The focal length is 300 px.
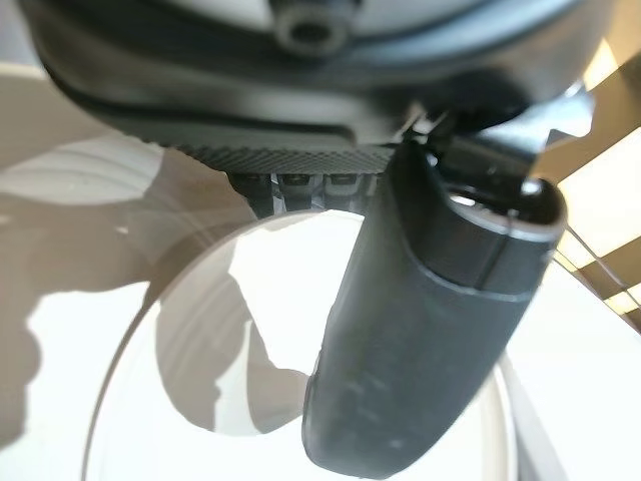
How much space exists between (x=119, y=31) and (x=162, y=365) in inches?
4.29

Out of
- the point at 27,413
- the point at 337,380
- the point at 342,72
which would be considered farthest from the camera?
the point at 27,413

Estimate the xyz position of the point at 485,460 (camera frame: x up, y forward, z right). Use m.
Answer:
(-0.104, 0.154, 0.076)

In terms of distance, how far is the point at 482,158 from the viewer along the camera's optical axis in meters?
0.054

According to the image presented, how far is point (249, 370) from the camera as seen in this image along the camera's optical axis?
13.7 cm

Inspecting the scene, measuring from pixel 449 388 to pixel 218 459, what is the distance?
0.335 feet

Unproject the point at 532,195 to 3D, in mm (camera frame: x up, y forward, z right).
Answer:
(10, 54, 35)

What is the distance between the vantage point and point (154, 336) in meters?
0.114

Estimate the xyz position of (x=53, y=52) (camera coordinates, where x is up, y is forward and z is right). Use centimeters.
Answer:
(3.0, 4.4, -4.1)

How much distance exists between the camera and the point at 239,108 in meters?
0.051

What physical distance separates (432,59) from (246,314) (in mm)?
125

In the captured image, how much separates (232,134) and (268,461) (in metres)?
0.129

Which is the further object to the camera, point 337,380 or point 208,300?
point 208,300

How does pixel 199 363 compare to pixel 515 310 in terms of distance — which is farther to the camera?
pixel 199 363

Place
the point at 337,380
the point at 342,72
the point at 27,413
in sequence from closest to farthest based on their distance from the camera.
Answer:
the point at 342,72 < the point at 337,380 < the point at 27,413

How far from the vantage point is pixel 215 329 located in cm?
13.2

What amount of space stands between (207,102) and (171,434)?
115 mm

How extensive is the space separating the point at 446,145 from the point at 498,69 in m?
0.013

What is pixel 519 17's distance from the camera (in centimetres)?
4.0

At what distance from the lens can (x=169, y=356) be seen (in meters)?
0.117

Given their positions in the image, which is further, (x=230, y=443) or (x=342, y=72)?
(x=230, y=443)

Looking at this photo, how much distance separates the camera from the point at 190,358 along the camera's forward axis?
0.122 m

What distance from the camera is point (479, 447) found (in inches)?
6.21
